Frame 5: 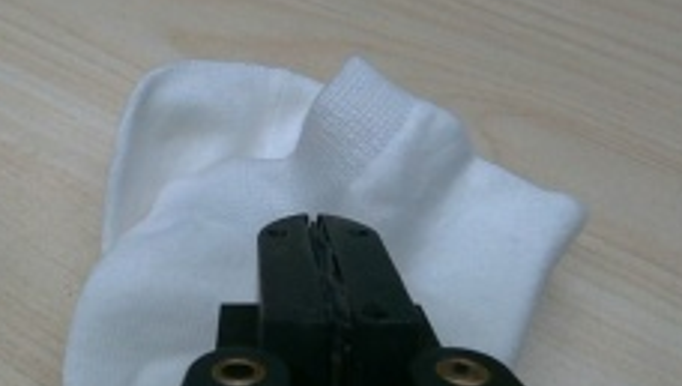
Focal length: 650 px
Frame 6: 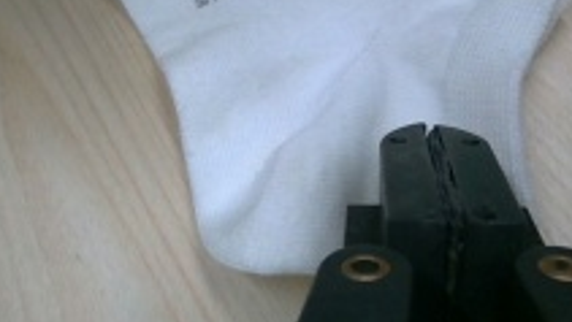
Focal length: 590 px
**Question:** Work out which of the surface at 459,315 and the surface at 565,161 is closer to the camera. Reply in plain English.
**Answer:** Going with the surface at 459,315.

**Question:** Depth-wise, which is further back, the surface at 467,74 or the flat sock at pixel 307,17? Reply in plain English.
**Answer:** The flat sock at pixel 307,17.

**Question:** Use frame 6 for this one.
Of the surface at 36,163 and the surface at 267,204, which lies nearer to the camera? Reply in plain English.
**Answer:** The surface at 267,204, by the look of it.

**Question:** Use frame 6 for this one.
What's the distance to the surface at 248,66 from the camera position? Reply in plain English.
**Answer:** Roughly 11.5cm.

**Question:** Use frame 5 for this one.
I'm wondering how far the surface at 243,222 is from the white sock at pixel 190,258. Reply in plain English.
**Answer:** It's about 1.3cm.

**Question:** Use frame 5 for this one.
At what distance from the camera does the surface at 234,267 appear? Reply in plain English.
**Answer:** 12.5cm, roughly.

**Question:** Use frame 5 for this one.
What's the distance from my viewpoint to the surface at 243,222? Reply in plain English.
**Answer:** It's about 13.0cm away.

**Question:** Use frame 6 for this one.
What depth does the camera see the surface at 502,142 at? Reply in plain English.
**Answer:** It's about 9.8cm away.

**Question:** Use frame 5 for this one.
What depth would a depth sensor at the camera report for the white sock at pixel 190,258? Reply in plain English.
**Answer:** Around 12.4cm.

